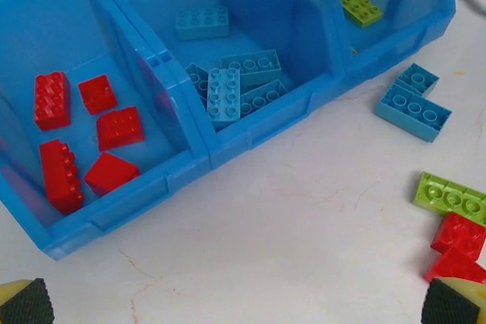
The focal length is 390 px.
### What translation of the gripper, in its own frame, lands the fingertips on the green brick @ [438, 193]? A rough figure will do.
Right 188mm, down 114mm and forward 235mm.

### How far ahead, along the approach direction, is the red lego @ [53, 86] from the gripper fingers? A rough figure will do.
338mm.

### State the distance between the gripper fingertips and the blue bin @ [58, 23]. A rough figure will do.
403mm.

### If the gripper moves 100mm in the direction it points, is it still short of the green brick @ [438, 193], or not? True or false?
True.

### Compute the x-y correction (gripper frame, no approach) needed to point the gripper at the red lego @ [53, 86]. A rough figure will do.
Left 192mm and down 45mm.

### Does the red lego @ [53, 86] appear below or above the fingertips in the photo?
Above.

